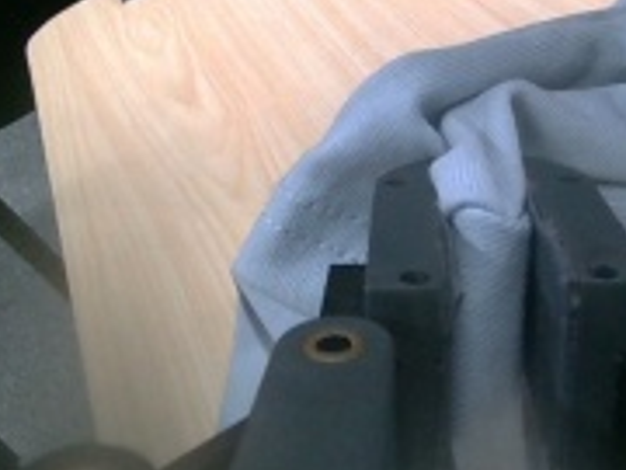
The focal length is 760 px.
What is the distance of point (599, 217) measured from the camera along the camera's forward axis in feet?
0.29

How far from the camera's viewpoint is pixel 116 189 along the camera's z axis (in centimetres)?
32.0

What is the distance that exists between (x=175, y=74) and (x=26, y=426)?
1.03 meters

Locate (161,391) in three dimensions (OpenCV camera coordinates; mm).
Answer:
(-45, 47, 241)

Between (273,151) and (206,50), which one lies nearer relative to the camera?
(273,151)

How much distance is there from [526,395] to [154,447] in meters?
0.16

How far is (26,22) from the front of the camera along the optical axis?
4.676ft

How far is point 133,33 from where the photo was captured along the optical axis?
40.8cm

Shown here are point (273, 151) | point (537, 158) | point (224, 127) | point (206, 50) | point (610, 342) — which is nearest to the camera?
point (610, 342)

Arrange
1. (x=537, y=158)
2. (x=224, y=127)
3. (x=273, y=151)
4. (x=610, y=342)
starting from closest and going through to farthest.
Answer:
(x=610, y=342) < (x=537, y=158) < (x=273, y=151) < (x=224, y=127)

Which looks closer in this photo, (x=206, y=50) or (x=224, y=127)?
(x=224, y=127)

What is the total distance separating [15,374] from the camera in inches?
52.69

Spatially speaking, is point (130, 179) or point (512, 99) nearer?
point (512, 99)

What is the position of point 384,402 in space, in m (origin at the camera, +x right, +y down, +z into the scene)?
(0.006, 0.014, 0.065)

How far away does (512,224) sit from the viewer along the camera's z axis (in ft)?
0.31

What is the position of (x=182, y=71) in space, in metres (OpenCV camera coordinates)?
(-0.060, -0.077, 0.360)

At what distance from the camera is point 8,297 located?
1475 mm

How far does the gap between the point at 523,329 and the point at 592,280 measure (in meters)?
0.02

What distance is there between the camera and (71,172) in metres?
0.34

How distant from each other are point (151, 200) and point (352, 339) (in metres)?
0.24

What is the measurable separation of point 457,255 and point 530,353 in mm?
15

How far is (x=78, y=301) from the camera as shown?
0.938 ft
